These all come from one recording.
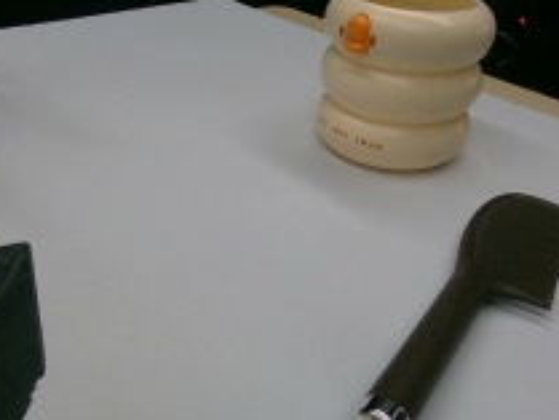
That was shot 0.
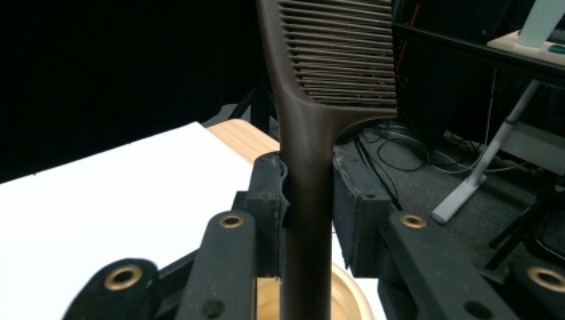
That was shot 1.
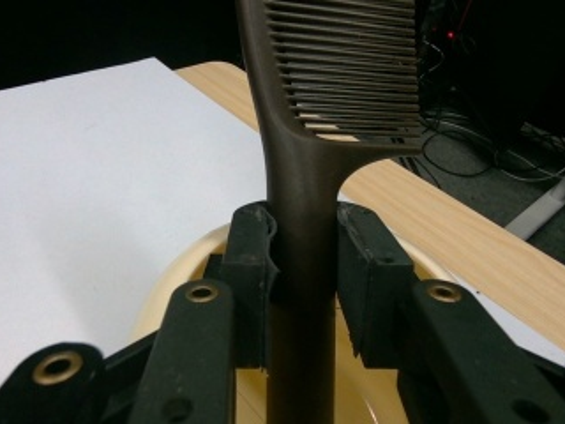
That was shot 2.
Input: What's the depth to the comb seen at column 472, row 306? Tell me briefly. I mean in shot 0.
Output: 251 mm.
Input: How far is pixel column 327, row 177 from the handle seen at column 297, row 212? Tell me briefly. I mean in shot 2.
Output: 11 mm or so.
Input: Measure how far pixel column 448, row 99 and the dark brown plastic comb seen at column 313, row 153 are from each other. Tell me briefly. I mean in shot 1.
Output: Looks like 1556 mm.
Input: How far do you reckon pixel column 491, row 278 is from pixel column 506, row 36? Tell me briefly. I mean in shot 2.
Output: Looks like 1462 mm.
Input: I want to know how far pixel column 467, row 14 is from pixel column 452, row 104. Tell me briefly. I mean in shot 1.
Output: Around 405 mm.
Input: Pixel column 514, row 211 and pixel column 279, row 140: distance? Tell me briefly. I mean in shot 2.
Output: Close to 1481 mm.
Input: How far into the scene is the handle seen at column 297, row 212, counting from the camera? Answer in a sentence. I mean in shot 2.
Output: Its depth is about 94 mm.
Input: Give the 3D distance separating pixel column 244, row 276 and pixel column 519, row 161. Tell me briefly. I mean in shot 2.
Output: 1783 mm or so.
